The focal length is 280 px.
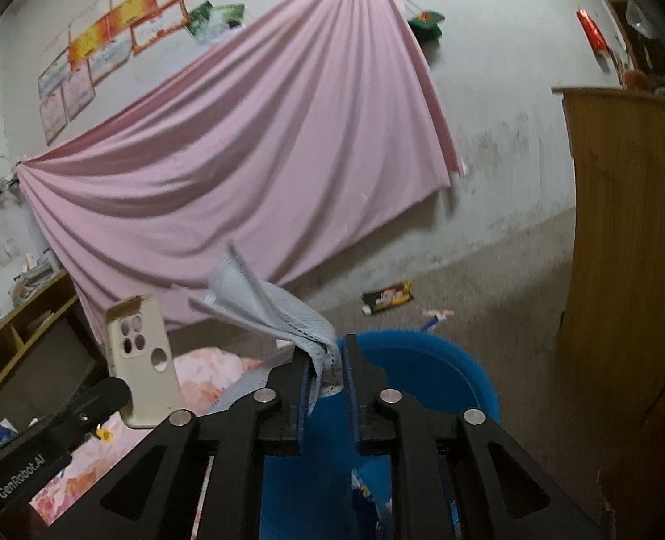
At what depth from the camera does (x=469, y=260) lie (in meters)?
1.178

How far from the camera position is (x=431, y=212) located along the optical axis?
110.5 cm

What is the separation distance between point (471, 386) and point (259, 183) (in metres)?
0.912

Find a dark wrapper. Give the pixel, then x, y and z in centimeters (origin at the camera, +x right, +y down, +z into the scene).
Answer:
(387, 298), at (23.4, 12.0, 115.2)

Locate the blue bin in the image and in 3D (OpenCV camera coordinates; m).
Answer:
(441, 367), at (0.115, 0.102, 0.261)

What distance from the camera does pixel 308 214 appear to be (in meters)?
0.960

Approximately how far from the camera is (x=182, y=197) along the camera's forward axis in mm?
893

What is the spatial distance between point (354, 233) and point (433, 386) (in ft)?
2.595

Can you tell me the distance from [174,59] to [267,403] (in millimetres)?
1227

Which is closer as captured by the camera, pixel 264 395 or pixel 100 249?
pixel 264 395

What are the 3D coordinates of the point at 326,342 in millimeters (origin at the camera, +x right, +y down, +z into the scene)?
(-2, 31, 114)

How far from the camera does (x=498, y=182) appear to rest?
1082 millimetres

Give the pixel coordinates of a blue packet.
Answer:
(365, 488)

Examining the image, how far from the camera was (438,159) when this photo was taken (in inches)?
36.20

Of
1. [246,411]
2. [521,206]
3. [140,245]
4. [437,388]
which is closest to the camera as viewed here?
[246,411]

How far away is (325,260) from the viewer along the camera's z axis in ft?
3.433

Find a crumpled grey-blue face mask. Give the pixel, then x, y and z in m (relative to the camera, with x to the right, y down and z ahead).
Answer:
(262,305), at (-0.029, 0.014, 0.109)

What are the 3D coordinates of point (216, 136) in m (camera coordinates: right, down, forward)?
(-0.410, -0.480, 0.834)

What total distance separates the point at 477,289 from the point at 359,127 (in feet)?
2.528

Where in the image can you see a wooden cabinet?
(628,242)

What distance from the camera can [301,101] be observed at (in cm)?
84.1

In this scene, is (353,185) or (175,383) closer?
(175,383)
